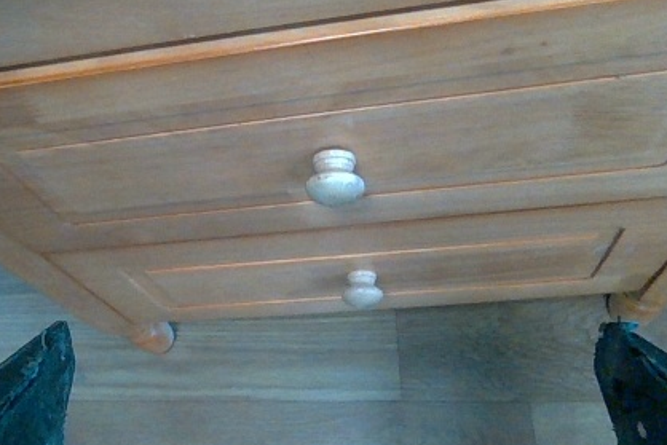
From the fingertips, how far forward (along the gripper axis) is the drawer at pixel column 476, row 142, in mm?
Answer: Approximately 161 mm.
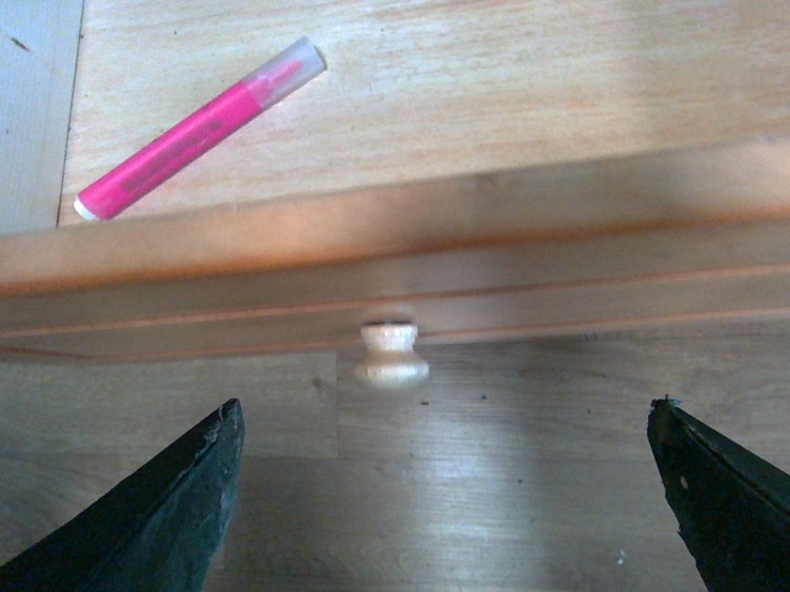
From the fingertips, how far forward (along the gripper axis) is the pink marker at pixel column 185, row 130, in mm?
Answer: Approximately 153 mm.
